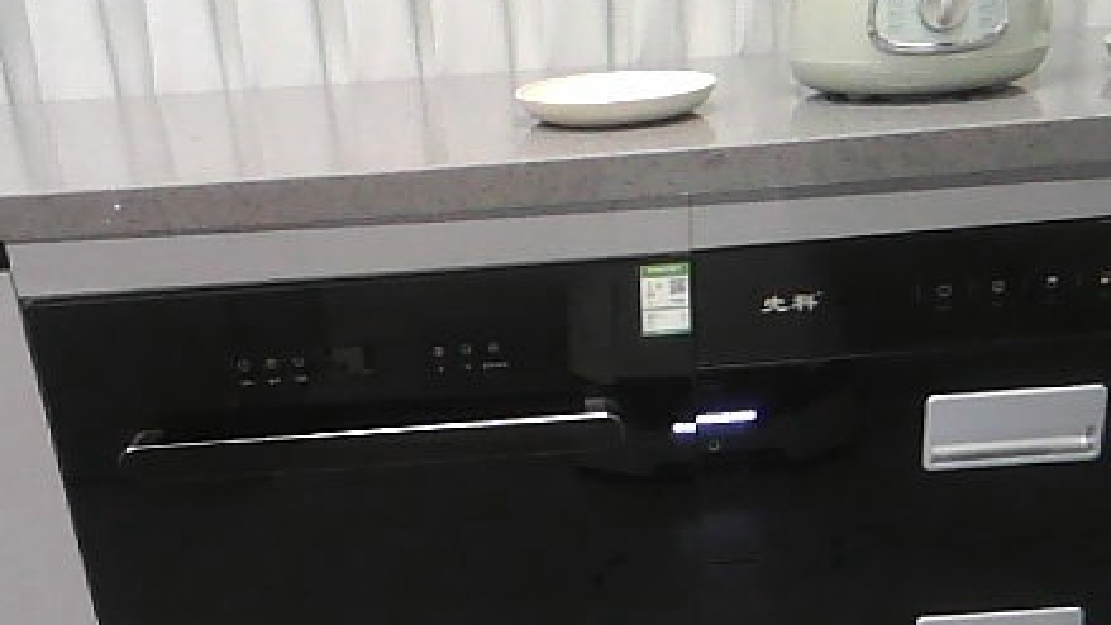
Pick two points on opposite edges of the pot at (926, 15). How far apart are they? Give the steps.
True size ≈ 22.9 cm
Edges: (790, 27), (1050, 5)
Size in the image = √((1050 - 790)² + (27 - 5)²) = 261 px
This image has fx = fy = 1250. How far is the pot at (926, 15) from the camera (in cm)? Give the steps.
Depth = focal length × true size / size in the image = 1250 × 22.9 / 261 = 109.7 cm
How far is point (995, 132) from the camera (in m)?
1.033
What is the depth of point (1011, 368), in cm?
113.4
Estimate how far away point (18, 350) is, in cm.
109.5
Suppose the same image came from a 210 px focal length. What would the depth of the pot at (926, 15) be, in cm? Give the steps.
Depth = focal length × true size / size in the image = 210 × 22.9 / 261 = 18.4 cm
